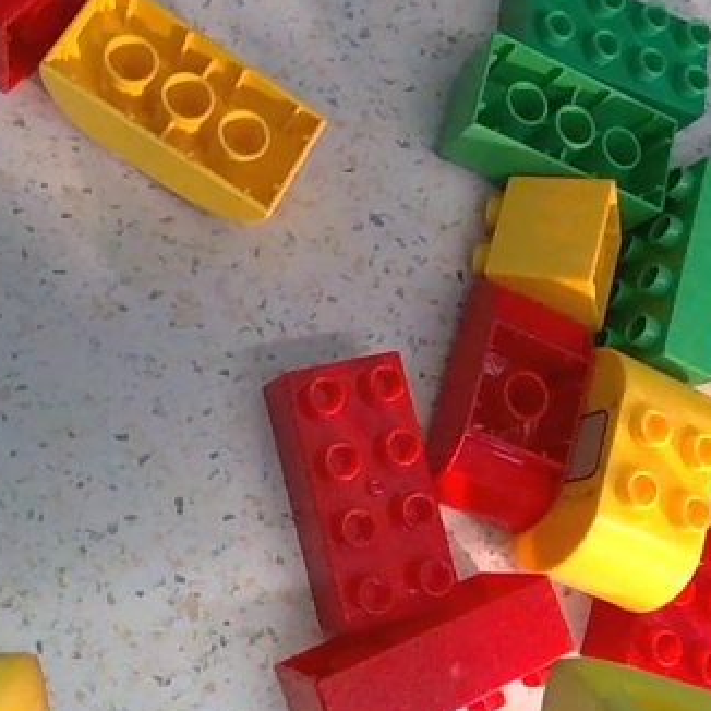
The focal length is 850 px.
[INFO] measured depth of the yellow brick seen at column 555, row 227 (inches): 9
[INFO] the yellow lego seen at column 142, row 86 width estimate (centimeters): 4
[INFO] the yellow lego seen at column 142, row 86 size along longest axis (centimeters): 6
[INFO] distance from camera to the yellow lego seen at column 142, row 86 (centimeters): 20
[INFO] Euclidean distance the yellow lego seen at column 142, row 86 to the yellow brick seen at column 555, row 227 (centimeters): 11
